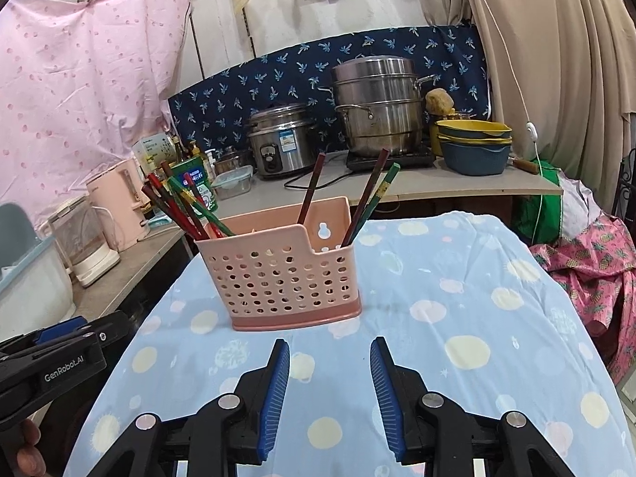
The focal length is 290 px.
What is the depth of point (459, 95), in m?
0.857
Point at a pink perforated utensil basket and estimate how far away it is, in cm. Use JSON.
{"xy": [280, 274], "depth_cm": 32.9}
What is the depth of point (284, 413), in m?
0.271
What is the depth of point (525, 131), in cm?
81.9
